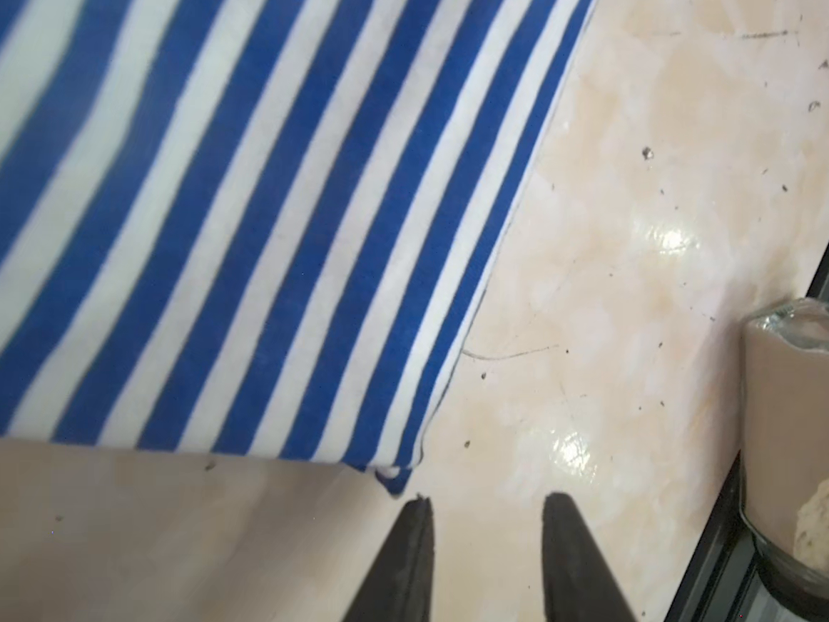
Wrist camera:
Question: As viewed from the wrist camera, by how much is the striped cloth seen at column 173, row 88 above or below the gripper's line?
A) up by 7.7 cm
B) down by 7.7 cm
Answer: A

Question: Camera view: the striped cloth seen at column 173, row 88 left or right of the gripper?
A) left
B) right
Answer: A

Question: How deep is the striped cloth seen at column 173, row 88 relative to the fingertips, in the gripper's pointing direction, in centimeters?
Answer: 1.3 cm.

